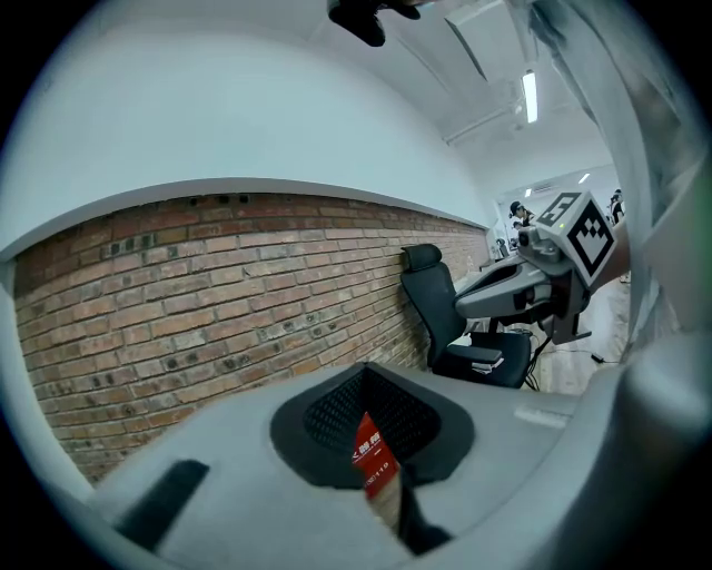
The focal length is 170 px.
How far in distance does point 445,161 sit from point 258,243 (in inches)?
87.98

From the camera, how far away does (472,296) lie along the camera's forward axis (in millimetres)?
167

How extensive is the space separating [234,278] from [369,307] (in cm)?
62.7

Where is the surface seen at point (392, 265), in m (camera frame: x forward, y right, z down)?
(1.004, 0.205, -0.107)

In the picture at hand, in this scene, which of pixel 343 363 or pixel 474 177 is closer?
pixel 343 363

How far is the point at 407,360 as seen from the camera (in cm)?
101.7

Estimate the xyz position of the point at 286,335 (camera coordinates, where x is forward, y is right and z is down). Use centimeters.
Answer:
(59.8, -27.6, 20.2)

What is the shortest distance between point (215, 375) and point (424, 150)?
2.11m

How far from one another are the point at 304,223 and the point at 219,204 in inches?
13.62

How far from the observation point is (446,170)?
1596mm

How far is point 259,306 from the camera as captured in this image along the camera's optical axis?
552 millimetres

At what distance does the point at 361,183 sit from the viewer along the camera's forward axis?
718 millimetres

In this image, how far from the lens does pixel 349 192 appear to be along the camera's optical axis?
719 mm

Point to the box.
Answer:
(375,460)

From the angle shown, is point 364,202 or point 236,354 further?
point 364,202

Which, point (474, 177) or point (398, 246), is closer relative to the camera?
point (398, 246)

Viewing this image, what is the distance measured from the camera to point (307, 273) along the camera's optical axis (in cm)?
67.9

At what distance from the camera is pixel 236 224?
519mm
